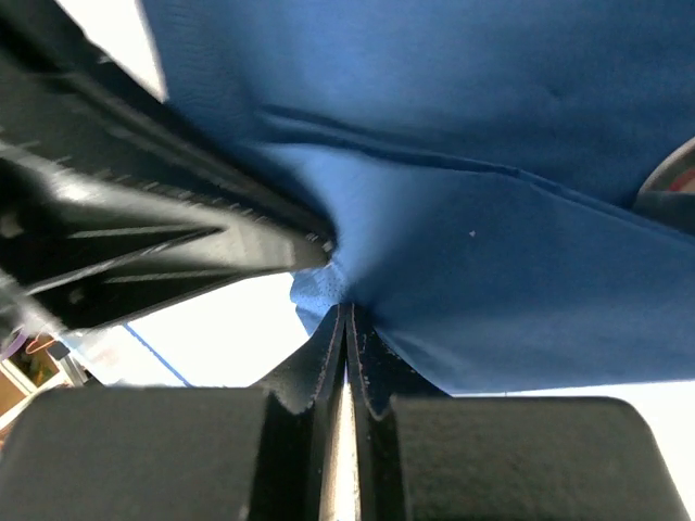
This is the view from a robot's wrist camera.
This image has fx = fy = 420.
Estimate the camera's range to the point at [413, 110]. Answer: 98 mm
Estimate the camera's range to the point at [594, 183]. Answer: 86 mm
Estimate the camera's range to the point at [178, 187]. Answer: 98 mm
